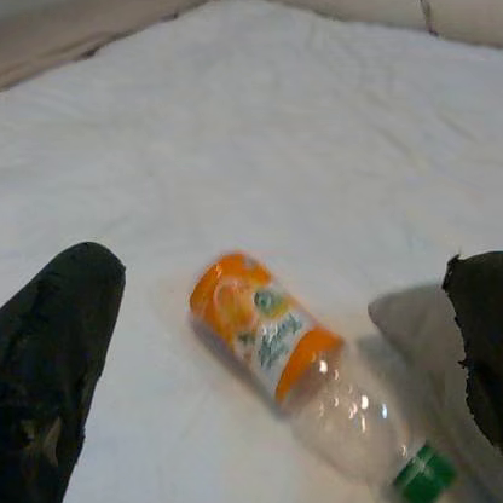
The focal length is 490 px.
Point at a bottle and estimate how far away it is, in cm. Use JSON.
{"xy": [360, 428], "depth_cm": 28.7}
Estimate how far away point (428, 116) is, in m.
0.677
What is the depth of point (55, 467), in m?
0.066
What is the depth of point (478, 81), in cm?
80.8
